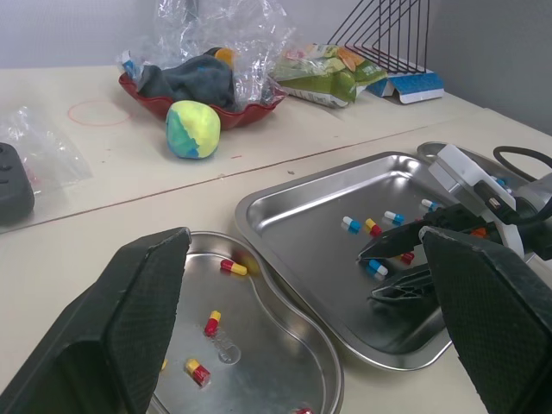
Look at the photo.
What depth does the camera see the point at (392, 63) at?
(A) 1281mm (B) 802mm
B
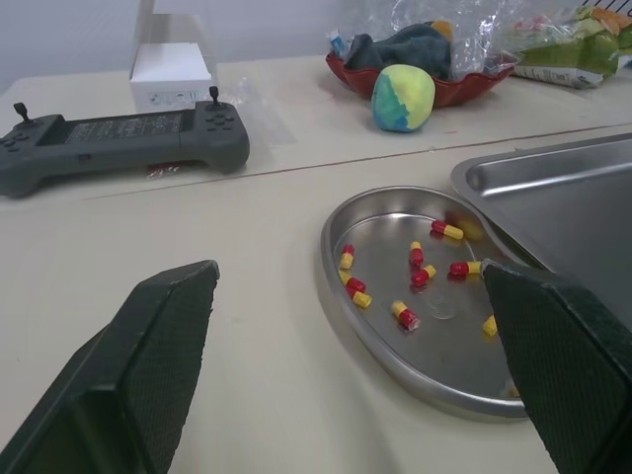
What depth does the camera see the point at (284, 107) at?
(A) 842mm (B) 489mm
B
